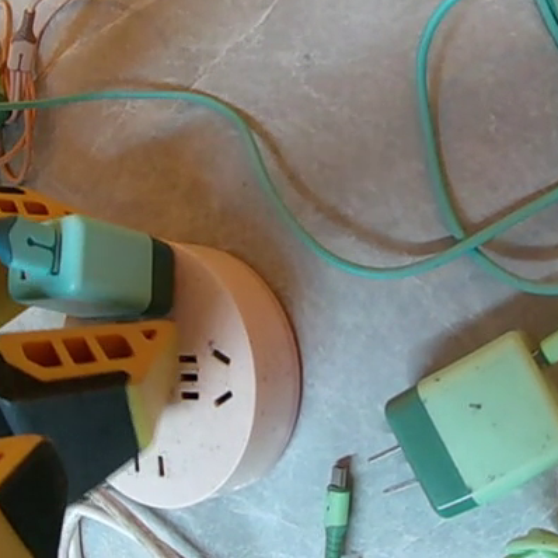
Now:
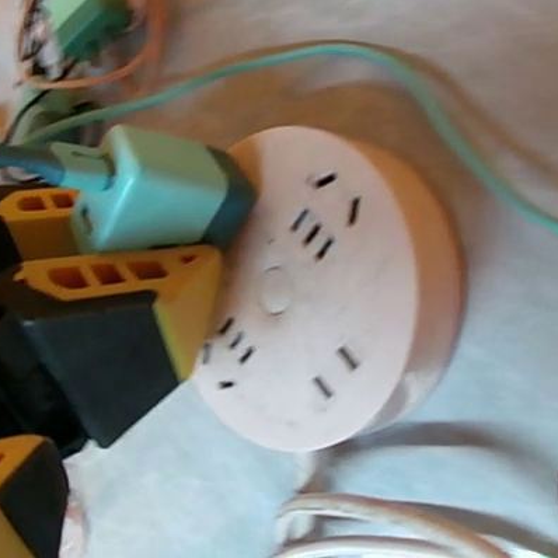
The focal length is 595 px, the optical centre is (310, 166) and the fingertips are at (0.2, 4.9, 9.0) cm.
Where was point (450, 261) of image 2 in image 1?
[273, 305]
